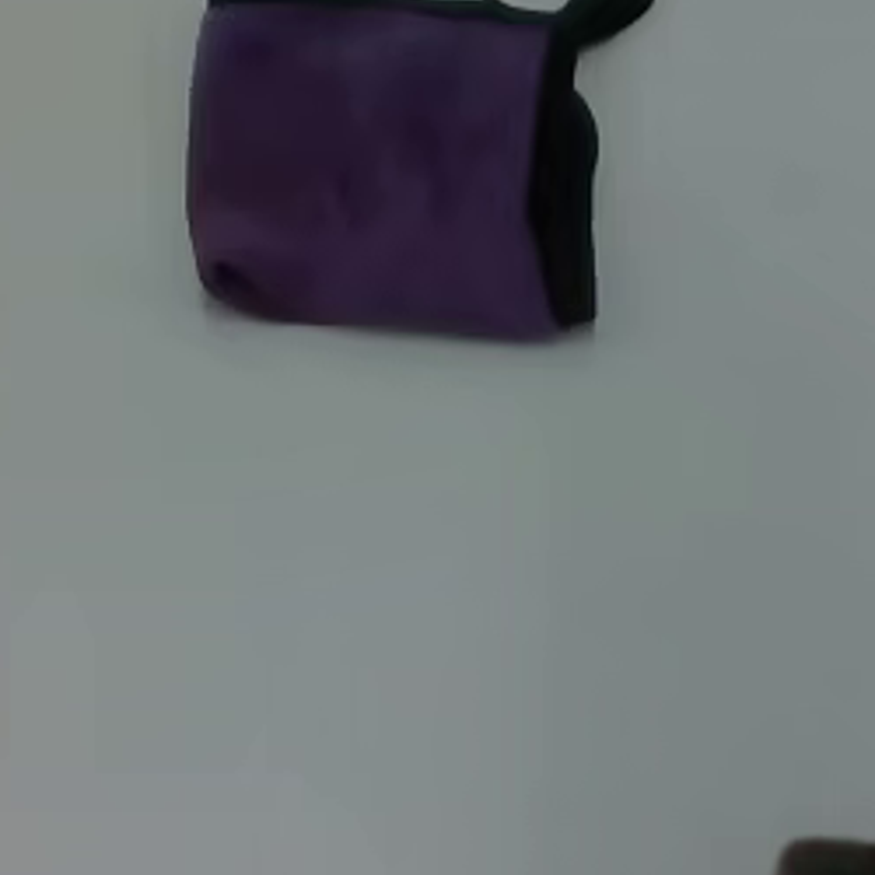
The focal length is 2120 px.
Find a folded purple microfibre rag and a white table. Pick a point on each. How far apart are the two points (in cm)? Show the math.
Folded purple microfibre rag: pixel (390, 162), depth ≈ 57.1 cm
White table: pixel (806, 561), depth ≈ 53.6 cm
Gap across the image ≈ 14.9 cm
Depth gap = 57.1 - 53.6 = 3.5 cm
Straight-line distance = sqrt(gap across the image^2 + depth gap^2) = sqrt(14.9^2 + 3.5^2) = 15.3 cm
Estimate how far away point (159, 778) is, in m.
0.503
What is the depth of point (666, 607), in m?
0.528
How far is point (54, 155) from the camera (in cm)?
59.5
